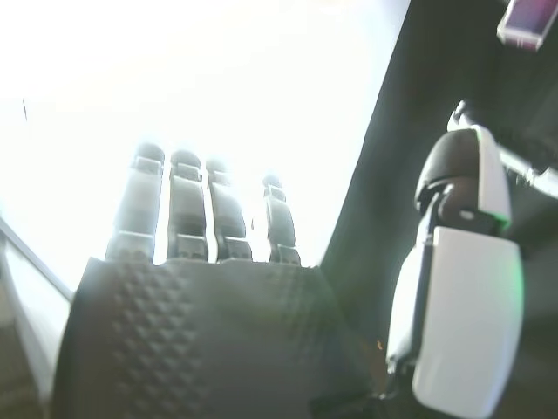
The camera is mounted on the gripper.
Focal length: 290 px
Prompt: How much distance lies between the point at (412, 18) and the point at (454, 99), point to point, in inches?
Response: 9.1 inches.

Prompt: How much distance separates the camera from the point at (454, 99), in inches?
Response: 28.9 inches.

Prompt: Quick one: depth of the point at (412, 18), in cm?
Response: 72.2 centimeters.

